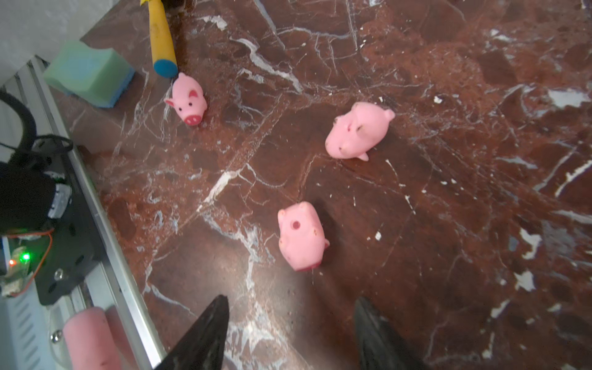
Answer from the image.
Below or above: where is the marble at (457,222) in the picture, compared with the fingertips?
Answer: above
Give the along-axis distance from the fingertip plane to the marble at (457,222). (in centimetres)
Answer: about 5.3cm
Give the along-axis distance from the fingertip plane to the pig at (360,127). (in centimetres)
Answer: about 7.8cm
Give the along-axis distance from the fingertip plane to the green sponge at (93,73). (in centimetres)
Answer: about 22.0cm
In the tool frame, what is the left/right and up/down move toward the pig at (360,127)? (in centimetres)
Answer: 5.0cm right, then 5.8cm up
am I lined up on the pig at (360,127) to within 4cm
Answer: no
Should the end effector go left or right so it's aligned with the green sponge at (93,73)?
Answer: left
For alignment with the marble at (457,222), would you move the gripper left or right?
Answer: right
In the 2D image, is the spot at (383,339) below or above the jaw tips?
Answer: below
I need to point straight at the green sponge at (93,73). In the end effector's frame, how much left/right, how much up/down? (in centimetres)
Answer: 22.9cm left, then 8.8cm up
